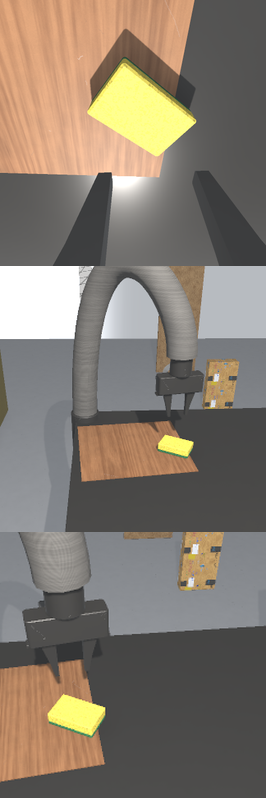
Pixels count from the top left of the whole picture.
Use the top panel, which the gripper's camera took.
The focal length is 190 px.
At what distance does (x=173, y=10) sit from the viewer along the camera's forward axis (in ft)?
0.470

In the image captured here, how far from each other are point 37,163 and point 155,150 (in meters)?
0.148

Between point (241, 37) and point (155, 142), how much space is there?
117 millimetres

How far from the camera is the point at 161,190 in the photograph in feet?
0.869

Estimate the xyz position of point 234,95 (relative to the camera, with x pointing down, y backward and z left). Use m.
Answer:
(-0.038, -0.185, -0.103)

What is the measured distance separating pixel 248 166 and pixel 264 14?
0.174 m

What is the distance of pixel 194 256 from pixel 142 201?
0.217 m

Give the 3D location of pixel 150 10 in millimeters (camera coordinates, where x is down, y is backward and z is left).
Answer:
(-95, -143, -14)

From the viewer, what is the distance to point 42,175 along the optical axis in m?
0.244

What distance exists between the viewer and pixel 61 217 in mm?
297

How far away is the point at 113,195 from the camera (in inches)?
10.60

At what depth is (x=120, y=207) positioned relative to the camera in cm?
28.6

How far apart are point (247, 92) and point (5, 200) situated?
0.342 metres

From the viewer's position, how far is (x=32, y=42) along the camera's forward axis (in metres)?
0.155

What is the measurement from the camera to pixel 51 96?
7.15 inches

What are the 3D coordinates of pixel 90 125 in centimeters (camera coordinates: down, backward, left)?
(-0.9, -20.0, 4.6)

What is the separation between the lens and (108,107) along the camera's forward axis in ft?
0.528
